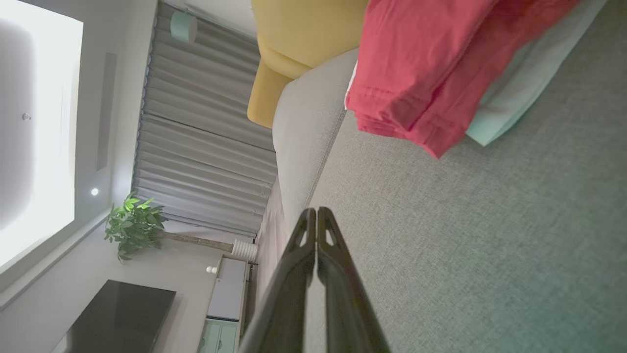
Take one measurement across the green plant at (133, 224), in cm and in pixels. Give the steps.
Physical size ≈ 65.7 cm
Opposite edges: (124, 200), (143, 247)
Size in the image = √((143 - 124)² + (247 - 200)²) = 51 px
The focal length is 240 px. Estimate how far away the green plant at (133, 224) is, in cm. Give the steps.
Distance from the camera = focal length × physical size / size in the image = 240 × 65.7 / 51 = 309.2 cm
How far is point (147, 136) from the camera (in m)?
3.367
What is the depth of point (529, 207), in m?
0.113
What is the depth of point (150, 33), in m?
2.874
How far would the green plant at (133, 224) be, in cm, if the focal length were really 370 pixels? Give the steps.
Distance from the camera = focal length × physical size / size in the image = 370 × 65.7 / 51 = 476.6 cm
